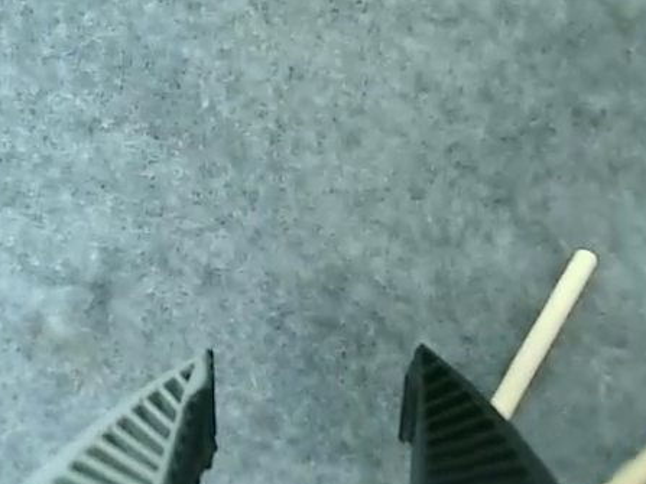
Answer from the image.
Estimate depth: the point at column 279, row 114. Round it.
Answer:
16 cm
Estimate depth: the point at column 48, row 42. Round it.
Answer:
16 cm
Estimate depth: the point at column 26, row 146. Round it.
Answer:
16 cm
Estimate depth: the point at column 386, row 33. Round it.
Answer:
17 cm
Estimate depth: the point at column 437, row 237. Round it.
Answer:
16 cm
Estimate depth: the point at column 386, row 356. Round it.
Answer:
16 cm
